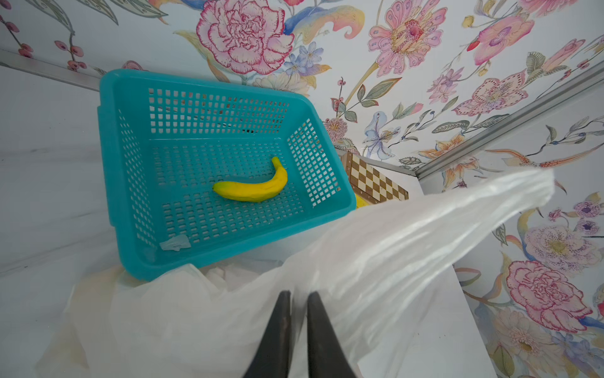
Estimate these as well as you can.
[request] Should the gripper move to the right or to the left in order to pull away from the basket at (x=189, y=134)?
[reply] right
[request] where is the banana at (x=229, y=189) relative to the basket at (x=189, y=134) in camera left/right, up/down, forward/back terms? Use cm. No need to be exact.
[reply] right by 8, down by 9, back by 3
